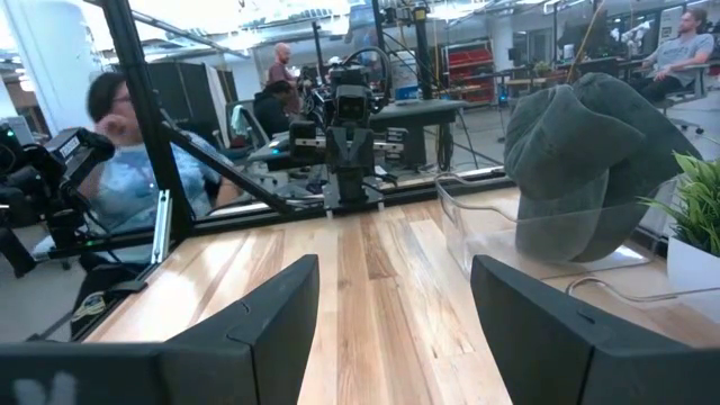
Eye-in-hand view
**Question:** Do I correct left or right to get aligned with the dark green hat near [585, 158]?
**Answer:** right

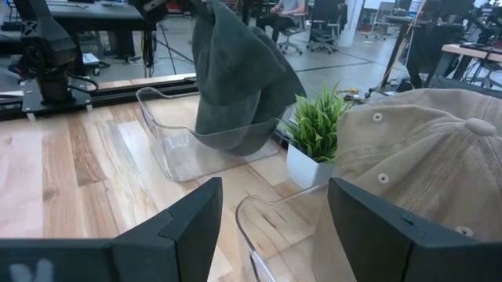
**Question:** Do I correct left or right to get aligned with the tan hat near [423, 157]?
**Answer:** right

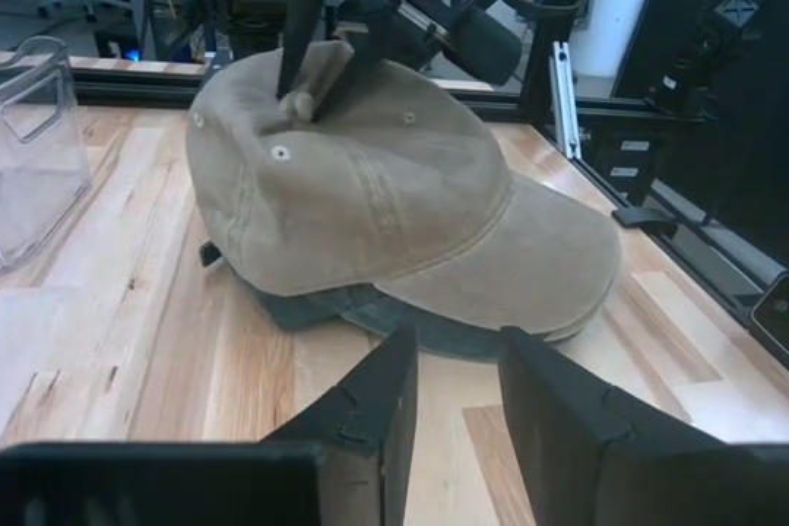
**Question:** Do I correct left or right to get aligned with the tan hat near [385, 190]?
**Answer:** left

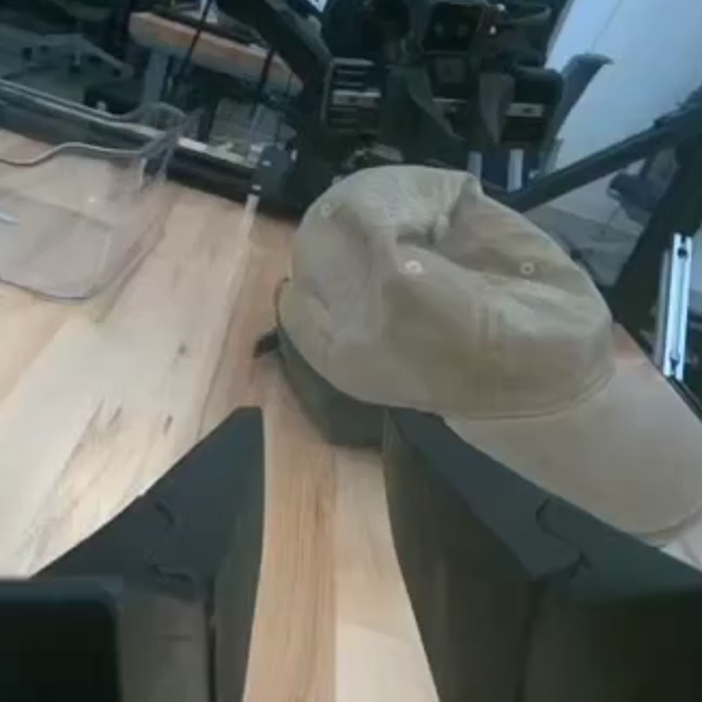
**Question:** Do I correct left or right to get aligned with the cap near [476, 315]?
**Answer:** right

